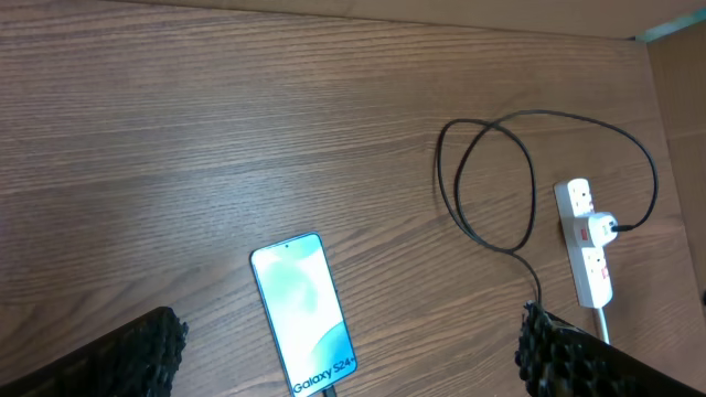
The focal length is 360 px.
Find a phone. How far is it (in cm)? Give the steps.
Location: (290, 266)
Opposite edges: (270, 326), (339, 305)
Span in the image = √((339 − 270)² + (326 − 305)²) = 72 px
Actual span ≈ 7.4 cm
Depth = focal length × actual span / span in the image = 360 × 7.4 / 72 = 37.0 cm
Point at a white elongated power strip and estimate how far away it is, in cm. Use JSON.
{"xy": [575, 202], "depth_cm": 56.3}
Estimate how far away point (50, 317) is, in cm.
28.5
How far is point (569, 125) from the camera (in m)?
0.623
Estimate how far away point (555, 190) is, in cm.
58.1
